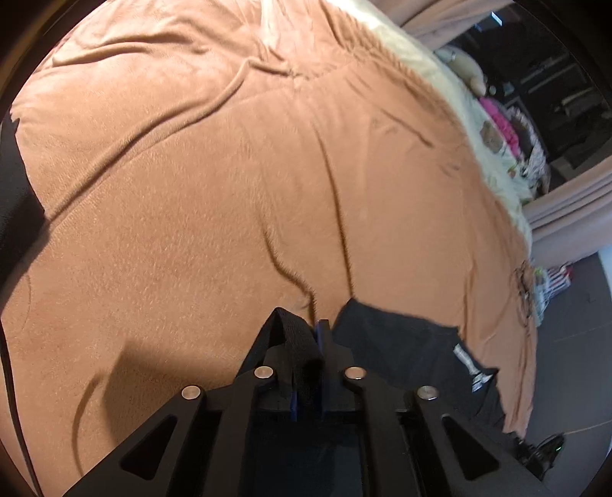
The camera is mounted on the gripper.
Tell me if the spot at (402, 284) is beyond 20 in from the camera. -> no
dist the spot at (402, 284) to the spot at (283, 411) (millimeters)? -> Somewhere around 189 mm.
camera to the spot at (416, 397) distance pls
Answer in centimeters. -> The camera is 6.2 cm from the spot at (416, 397).
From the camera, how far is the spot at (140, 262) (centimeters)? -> Roughly 10.8 cm.
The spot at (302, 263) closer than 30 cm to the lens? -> yes
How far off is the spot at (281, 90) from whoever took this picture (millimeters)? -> Estimated at 233 mm.
